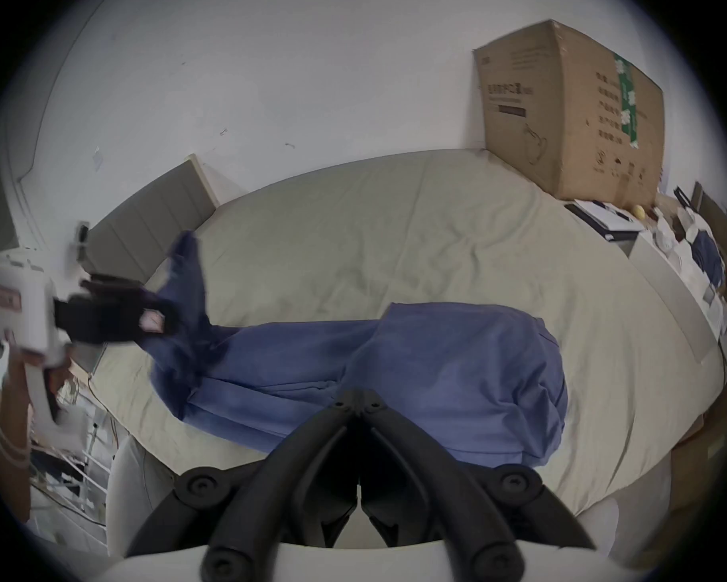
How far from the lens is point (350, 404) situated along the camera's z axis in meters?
0.09

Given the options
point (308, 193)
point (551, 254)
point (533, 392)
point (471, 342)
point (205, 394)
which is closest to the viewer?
point (533, 392)

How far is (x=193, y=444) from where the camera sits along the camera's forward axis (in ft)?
0.63

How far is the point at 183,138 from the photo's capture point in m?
0.83

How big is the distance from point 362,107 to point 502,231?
862mm

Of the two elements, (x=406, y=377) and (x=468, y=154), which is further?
(x=468, y=154)

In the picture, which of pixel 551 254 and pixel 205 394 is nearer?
pixel 205 394

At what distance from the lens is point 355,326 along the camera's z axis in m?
0.26

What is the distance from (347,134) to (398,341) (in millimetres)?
1025

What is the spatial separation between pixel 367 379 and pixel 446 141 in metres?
1.09

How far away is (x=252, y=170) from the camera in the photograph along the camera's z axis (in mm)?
1018

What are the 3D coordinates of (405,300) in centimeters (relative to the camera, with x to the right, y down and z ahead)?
(5.5, 1.3, 29.3)

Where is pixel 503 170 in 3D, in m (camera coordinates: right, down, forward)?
(0.463, -0.396, 0.587)

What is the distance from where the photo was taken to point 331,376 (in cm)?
22.7

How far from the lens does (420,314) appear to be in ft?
0.78

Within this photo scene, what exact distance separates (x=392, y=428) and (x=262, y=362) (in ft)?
0.74

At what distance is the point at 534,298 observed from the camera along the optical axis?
0.25m

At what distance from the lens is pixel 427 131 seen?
84.4 cm

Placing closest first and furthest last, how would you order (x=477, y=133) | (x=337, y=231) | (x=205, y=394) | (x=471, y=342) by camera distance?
(x=471, y=342) < (x=205, y=394) < (x=337, y=231) < (x=477, y=133)

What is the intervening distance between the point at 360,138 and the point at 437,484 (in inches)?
44.79

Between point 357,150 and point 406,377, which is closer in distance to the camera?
point 406,377

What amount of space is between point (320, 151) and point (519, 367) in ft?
3.72

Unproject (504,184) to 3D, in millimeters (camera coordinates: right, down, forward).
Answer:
(392, -296, 507)
